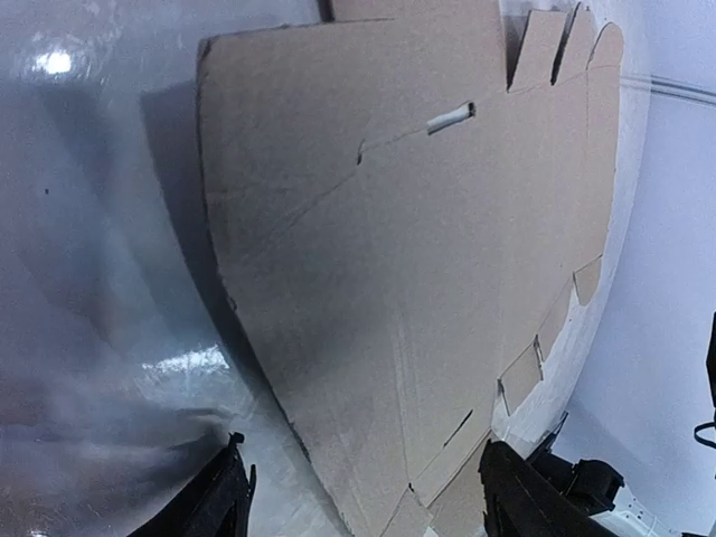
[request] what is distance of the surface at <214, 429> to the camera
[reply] 9.2 cm.
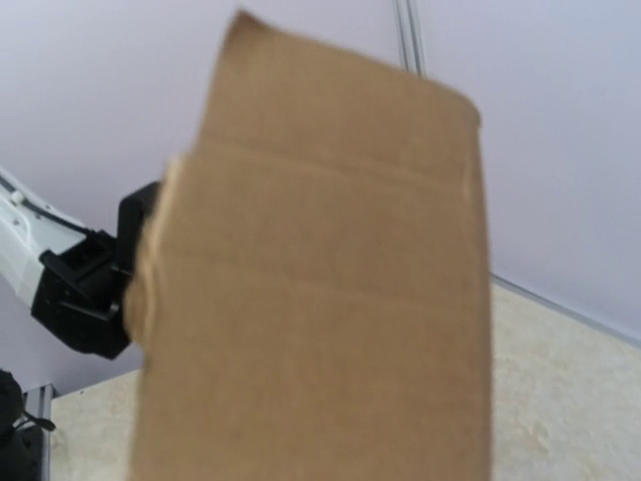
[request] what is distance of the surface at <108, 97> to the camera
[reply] 67.8 cm.
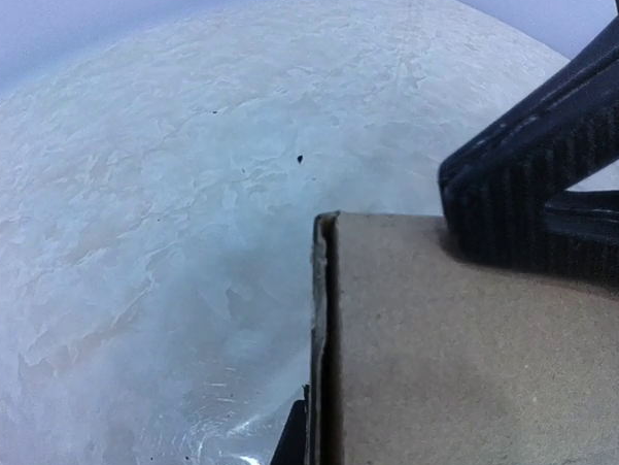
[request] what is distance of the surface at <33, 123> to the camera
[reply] 23.6 cm.
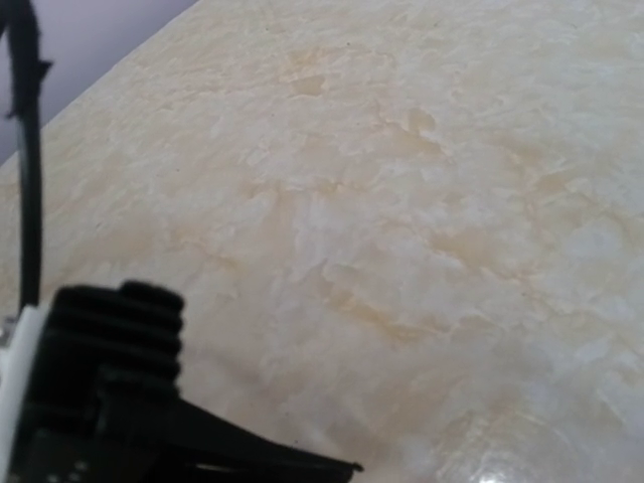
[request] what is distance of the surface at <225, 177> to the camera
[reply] 34.8 cm.
